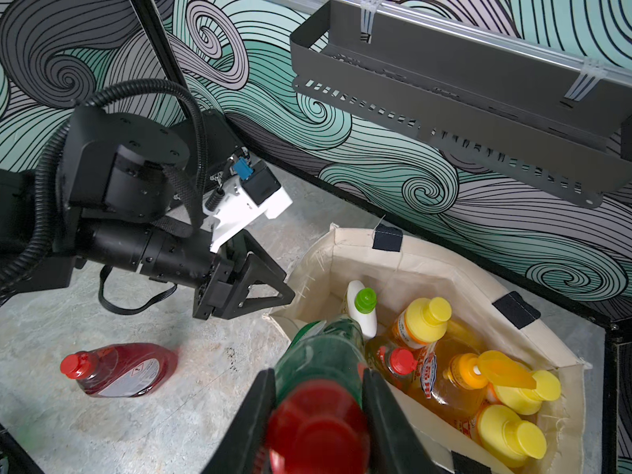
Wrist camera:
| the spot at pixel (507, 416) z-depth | 293 mm |
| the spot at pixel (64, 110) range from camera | 579 mm |
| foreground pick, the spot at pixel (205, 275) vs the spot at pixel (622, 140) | the spot at pixel (205, 275) |
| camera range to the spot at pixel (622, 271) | 485 mm |
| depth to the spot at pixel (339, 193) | 721 mm |
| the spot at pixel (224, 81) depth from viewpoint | 679 mm |
